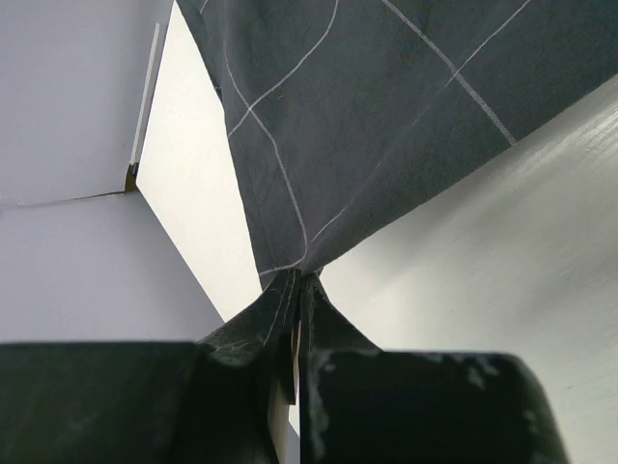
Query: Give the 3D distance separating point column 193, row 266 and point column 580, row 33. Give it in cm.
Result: roughly 34.9 centimeters
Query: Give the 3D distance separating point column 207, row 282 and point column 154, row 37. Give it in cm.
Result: roughly 23.8 centimeters
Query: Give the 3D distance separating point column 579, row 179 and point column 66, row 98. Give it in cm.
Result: roughly 40.0 centimeters
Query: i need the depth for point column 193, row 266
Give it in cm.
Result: roughly 38.6 centimeters
